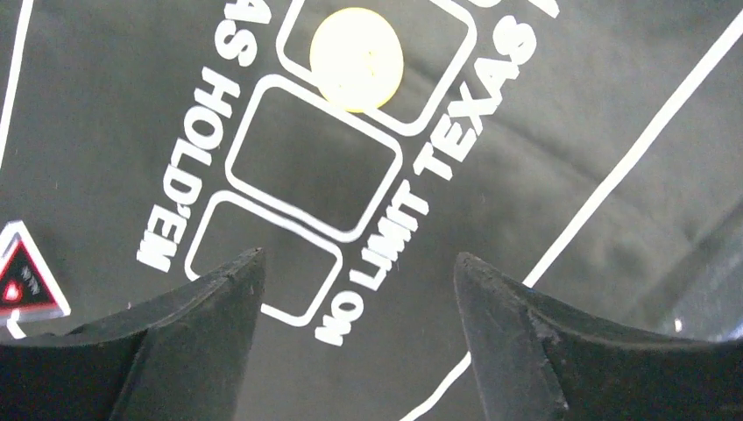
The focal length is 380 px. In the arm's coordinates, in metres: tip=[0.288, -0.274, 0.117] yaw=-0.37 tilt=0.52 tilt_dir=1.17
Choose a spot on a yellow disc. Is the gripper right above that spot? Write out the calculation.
Yellow disc: at (354, 48)
Spot straight below the gripper: (357, 188)
Error right in the image ≈ -0.002 m
Error up in the image ≈ 0.081 m
Image right, in the arm's axes = (cos(yaw), sin(yaw)) = (cos(-0.37), sin(-0.37)) = (0.932, -0.362)
Image up, in the arm's axes = (-sin(yaw), cos(yaw)) = (0.362, 0.932)
Move = error right × image right + error up × image up = -0.002 × (0.932, -0.362) + 0.081 × (0.362, 0.932) = (0.027, 0.076) m
Target = tip + move = (0.288, -0.274) + (0.027, 0.076) = (0.315, -0.198) m
Distance to move = √(0.027² + 0.076²) = 0.081 m
Lined up (within 0.02 m)? 0.081 ≥ 0.02, so no
